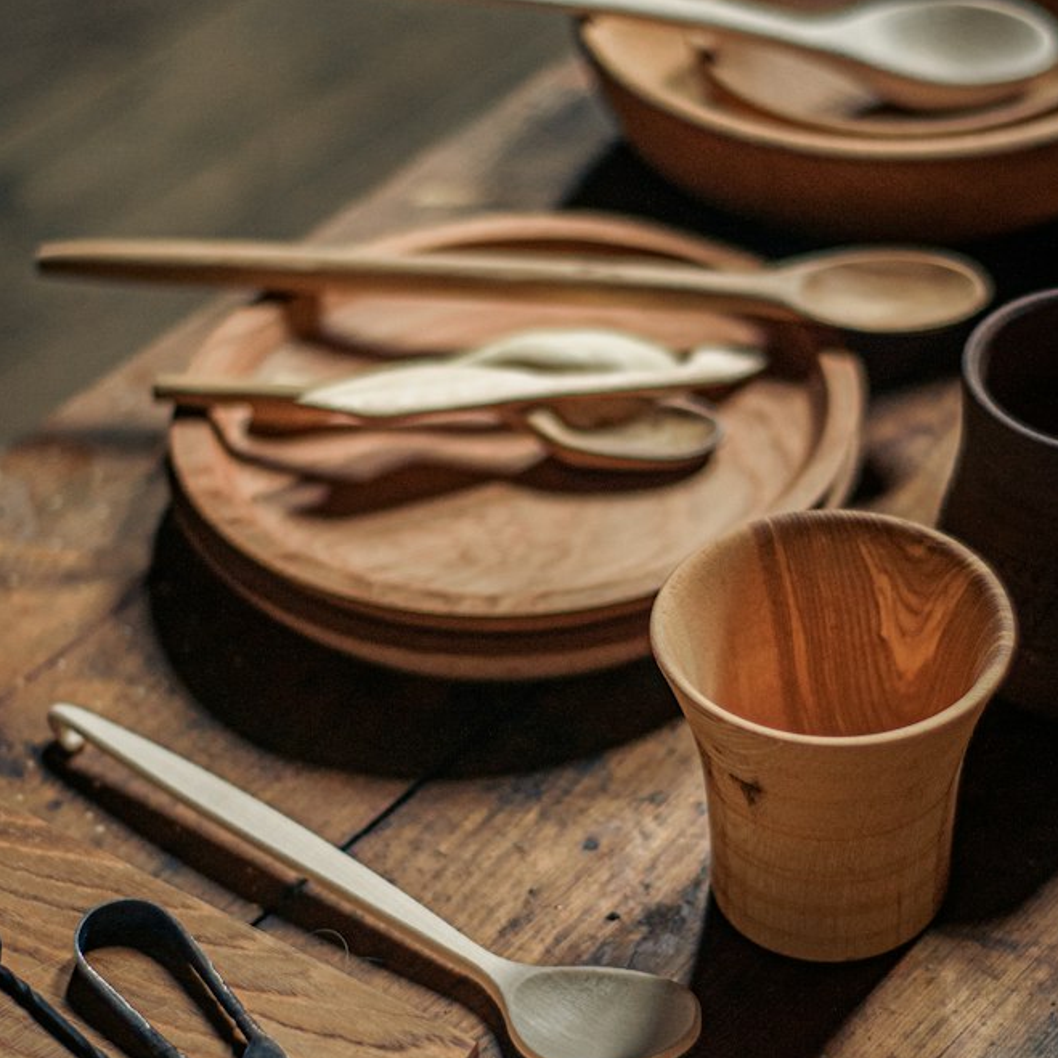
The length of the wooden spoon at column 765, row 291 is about 29.7 cm.
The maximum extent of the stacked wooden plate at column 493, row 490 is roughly 20.7 cm.
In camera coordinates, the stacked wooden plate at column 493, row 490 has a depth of 104.6 cm.
